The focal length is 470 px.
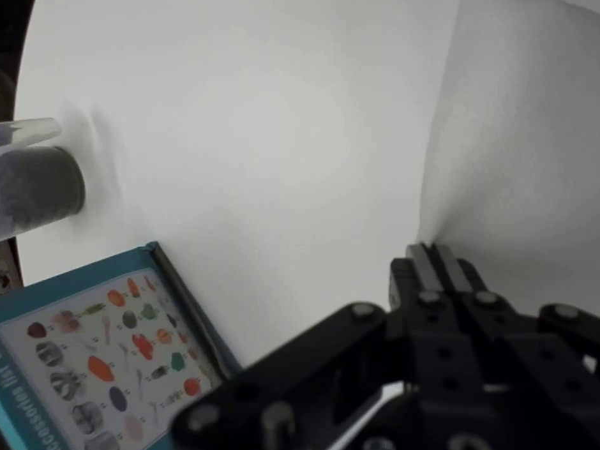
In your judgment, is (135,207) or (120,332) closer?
(120,332)

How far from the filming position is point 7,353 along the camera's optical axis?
0.295 m

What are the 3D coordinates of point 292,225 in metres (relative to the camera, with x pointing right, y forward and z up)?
(-0.005, 0.321, 0.000)

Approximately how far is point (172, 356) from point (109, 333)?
4.8 centimetres

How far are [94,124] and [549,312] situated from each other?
1.305ft

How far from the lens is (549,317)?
116mm

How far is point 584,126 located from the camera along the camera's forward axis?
6.22 inches

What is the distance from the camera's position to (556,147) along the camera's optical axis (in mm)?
161

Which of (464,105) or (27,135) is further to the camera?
(27,135)

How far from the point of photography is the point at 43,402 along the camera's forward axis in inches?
11.32

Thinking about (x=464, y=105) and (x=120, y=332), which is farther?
(x=120, y=332)

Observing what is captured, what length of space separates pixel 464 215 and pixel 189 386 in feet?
0.860

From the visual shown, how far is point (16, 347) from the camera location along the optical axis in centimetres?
30.0

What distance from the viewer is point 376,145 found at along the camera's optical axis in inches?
10.59

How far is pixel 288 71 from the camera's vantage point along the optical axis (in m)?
0.288

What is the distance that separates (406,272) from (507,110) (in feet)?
0.225

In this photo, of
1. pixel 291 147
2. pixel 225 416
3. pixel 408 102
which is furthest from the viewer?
pixel 291 147

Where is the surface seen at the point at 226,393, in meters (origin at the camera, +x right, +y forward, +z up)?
(-0.014, 0.094, -0.033)

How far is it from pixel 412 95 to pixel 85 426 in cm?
26.9

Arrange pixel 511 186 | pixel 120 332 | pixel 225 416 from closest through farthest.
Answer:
pixel 225 416 → pixel 511 186 → pixel 120 332

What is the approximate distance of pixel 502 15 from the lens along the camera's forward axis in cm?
15.8

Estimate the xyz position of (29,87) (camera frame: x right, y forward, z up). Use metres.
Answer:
(-0.247, 0.455, 0.127)

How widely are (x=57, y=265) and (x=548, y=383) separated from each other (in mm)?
531
